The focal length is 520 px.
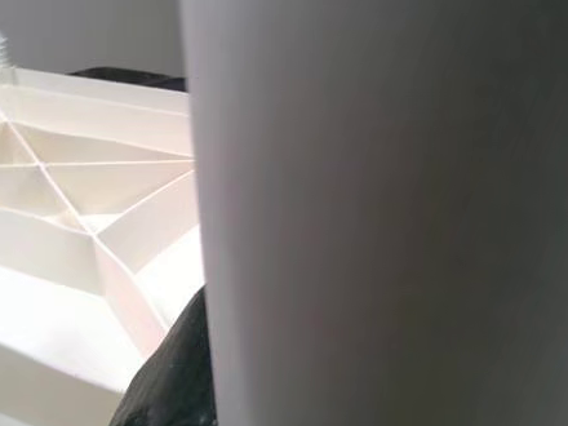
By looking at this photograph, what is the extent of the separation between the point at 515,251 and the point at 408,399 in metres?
0.022

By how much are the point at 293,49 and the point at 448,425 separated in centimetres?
4.6

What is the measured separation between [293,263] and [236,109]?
0.018m

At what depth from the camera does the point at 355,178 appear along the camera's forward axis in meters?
0.052

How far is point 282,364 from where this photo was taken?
63 millimetres

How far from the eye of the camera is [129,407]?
0.066m

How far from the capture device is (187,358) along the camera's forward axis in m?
0.069

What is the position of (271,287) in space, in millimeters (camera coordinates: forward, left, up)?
(61, 1, -9)

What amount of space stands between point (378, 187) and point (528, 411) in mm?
33

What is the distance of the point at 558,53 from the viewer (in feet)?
0.146

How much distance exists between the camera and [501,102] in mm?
47

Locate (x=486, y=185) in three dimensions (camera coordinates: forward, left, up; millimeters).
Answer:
(49, -20, 3)

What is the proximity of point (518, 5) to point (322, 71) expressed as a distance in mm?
19

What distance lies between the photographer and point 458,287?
0.176ft

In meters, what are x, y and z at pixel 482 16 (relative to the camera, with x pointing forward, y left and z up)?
(0.045, -0.018, 0.017)

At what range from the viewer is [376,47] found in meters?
0.048

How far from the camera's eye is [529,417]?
0.059 m
